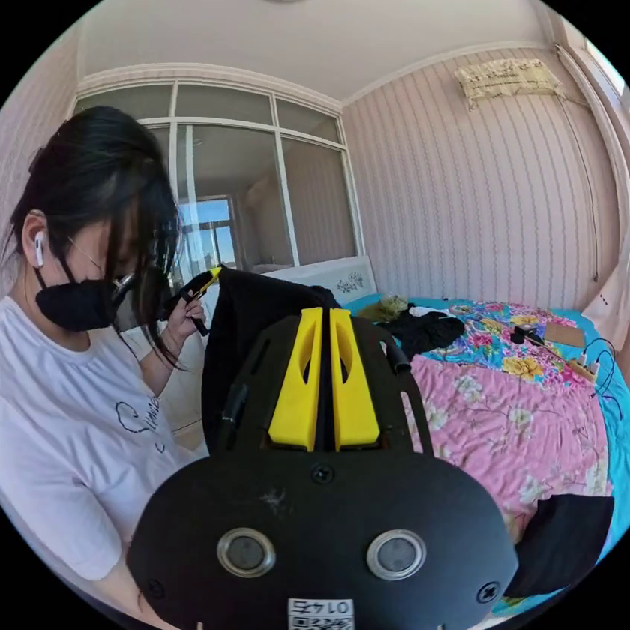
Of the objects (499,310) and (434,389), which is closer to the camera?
(434,389)

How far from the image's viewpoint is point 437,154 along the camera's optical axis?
212.9cm

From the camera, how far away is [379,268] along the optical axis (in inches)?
141.16

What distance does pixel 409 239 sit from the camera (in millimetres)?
2980

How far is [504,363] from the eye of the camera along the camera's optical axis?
116.1 centimetres

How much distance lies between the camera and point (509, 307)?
6.445ft

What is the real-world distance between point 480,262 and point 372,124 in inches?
111.10

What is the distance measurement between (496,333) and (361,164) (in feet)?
10.846

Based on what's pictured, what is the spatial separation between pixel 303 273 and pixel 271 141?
208.9 cm

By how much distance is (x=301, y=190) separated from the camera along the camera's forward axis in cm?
300.5

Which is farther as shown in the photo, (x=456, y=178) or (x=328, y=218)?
(x=328, y=218)

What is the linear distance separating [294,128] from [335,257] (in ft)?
7.570

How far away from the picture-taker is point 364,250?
3662 mm

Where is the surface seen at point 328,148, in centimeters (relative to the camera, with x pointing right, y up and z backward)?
(20.5, 294.0, -304.5)

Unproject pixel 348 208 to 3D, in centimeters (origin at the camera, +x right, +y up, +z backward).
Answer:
(58.9, 191.8, -349.1)

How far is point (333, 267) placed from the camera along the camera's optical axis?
125.45 inches

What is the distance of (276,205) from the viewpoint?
2.731 m

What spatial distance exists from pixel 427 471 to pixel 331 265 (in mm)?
3233

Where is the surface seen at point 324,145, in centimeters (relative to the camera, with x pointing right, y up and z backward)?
(13.4, 289.6, -294.5)

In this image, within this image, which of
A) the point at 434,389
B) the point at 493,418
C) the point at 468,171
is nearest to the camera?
the point at 493,418

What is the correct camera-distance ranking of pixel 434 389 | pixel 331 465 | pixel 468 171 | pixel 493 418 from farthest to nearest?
pixel 468 171 → pixel 434 389 → pixel 493 418 → pixel 331 465

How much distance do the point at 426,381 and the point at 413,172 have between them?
2936mm

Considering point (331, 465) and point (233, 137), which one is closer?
point (331, 465)
